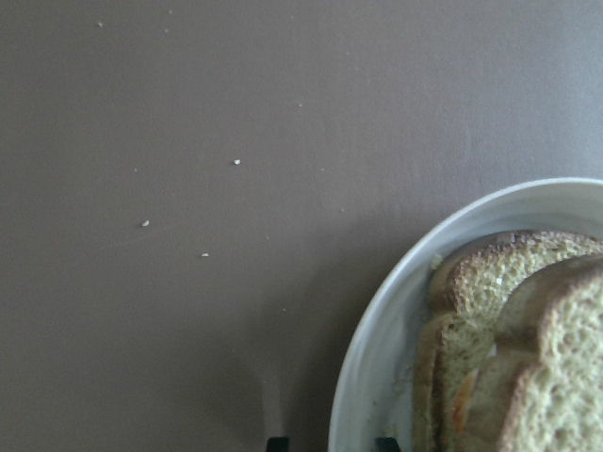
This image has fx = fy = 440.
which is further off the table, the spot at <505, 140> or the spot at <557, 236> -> the spot at <557, 236>
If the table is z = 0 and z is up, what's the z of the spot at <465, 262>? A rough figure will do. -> 1 inch
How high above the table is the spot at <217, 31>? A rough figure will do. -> 0 inches
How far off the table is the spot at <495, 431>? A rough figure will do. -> 2 inches
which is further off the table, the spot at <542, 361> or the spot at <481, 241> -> the spot at <542, 361>
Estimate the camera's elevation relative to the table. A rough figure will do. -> 7 inches
